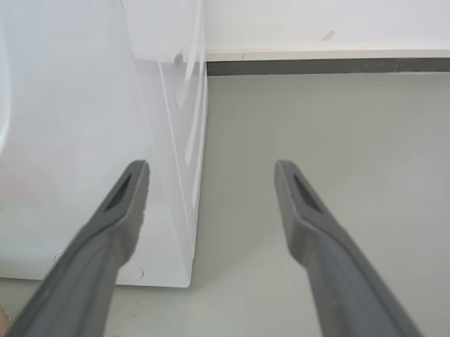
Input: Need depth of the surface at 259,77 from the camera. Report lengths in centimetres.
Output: 86.2cm
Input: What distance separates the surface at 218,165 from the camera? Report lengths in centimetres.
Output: 66.0cm
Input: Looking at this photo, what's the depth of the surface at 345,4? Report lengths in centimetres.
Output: 72.8cm
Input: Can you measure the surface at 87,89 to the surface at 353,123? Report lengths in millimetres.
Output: 655mm
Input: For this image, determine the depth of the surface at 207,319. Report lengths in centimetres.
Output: 46.0cm
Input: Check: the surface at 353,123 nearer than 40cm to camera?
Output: No
